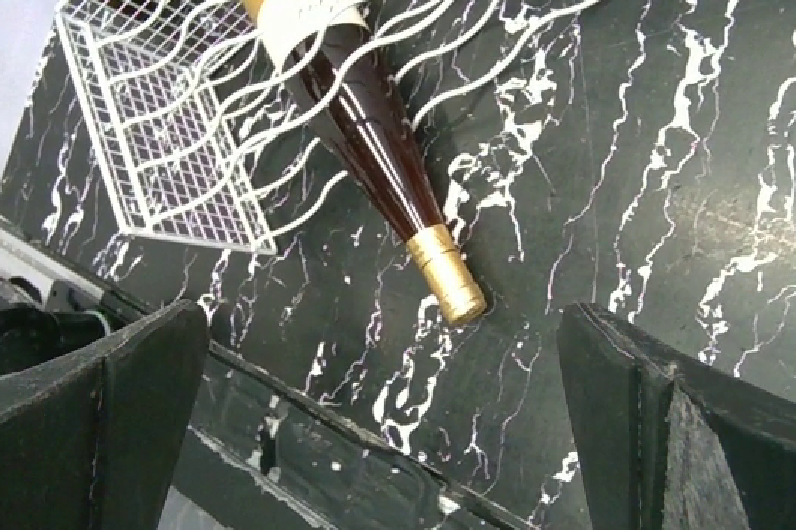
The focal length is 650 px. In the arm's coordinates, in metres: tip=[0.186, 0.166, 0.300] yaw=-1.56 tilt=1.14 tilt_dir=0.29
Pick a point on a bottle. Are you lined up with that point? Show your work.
Bottle: pixel (361, 126)
Spot straight below the gripper: (637, 345)
Offset right in the image ≈ -0.157 m
Offset up in the image ≈ 0.148 m
Image right, in the arm's axes = (cos(yaw), sin(yaw)) = (cos(-1.56), sin(-1.56)) = (0.011, -1.000)
Image up, in the arm's axes = (-sin(yaw), cos(yaw)) = (1.000, 0.011)
Move = offset right × image right + offset up × image up = -0.157 × (0.011, -1.000) + 0.148 × (1.000, 0.011) = (0.146, 0.159) m
Target = tip + move = (0.186, 0.166) + (0.146, 0.159) = (0.332, 0.325) m
Distance to move = √(0.146² + 0.159²) = 0.216 m
Lined up (within 0.02 m)? 0.216 ≥ 0.02, so no
